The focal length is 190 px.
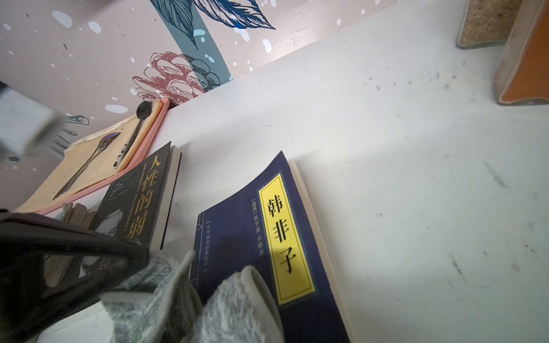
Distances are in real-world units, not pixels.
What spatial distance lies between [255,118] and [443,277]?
23.1 cm

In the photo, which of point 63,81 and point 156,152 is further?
point 63,81

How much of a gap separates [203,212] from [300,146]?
0.113 meters

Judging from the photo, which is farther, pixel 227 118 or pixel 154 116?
pixel 154 116

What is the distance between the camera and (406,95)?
156 millimetres

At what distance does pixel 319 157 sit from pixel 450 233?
9.3 cm

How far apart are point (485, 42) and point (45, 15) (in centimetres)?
66.2

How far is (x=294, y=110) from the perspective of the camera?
0.230 m

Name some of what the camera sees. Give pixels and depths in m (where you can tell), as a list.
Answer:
- cloth [235, 309]
- book [238, 235]: 0.152 m

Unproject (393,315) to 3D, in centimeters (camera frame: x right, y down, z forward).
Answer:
(7.1, 7.8, 11.2)

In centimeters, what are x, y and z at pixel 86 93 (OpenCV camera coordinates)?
(-45.6, -18.0, 47.3)

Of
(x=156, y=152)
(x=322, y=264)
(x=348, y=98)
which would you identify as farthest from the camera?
(x=156, y=152)

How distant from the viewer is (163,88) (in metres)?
0.454

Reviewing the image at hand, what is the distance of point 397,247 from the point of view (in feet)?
0.400

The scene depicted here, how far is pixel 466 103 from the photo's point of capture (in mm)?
135

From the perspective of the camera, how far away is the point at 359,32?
0.272m

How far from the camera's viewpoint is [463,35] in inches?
6.41

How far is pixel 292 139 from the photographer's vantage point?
7.68 inches
